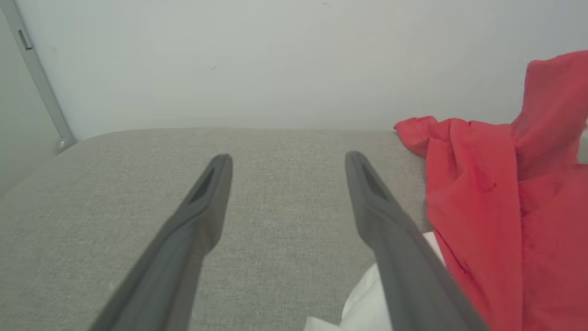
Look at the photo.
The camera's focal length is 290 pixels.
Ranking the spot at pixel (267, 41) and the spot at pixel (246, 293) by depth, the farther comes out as the spot at pixel (267, 41).
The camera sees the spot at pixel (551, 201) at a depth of 213 mm.
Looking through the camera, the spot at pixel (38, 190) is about 325 mm away.
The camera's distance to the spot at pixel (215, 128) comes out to 436 mm.
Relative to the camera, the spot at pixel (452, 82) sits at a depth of 531 mm.
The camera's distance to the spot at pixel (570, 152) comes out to 230 mm.
